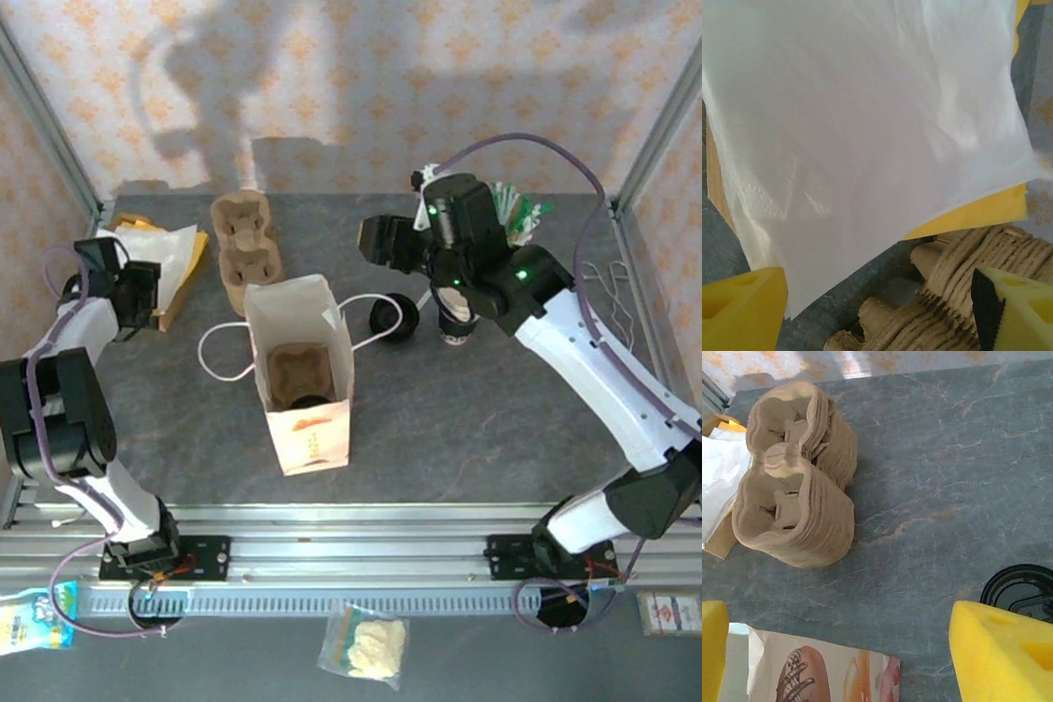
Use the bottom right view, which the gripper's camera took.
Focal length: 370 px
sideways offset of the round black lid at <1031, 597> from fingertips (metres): 0.187 to the right
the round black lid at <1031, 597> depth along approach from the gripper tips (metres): 0.199
